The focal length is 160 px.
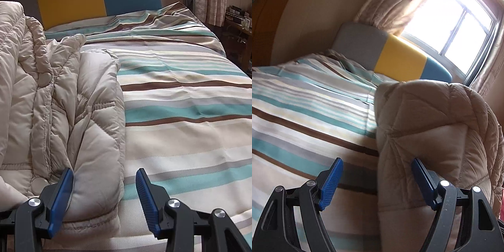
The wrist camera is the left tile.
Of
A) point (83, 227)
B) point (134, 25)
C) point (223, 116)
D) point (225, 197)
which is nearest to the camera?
point (83, 227)

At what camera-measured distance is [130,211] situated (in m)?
0.136

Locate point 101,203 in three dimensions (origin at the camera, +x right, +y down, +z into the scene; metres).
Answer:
(-0.016, 0.052, 0.099)

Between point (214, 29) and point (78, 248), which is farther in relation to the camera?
point (214, 29)

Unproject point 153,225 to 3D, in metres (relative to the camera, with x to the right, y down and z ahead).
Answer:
(0.016, 0.050, 0.070)

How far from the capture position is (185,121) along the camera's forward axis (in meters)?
0.212

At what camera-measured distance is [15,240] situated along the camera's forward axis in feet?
0.135

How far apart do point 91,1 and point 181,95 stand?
890 millimetres

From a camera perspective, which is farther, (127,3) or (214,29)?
(214,29)

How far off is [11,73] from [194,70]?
327mm

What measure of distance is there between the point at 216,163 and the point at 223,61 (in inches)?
12.77

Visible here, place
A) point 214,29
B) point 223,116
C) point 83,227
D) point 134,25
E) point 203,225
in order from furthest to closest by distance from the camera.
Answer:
1. point 214,29
2. point 134,25
3. point 223,116
4. point 83,227
5. point 203,225

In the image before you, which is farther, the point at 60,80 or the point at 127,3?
the point at 127,3

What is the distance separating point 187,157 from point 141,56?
252 mm

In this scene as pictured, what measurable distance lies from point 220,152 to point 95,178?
0.158 metres

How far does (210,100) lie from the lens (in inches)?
9.50

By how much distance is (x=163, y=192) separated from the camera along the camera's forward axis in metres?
0.092

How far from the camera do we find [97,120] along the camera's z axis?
0.464 feet

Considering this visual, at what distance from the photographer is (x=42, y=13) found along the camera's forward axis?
69.3 cm

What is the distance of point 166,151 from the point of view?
0.598 feet

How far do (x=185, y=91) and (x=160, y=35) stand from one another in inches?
19.11

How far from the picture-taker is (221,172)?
0.522 feet

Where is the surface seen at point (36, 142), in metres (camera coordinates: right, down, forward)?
(-0.069, 0.012, 0.111)
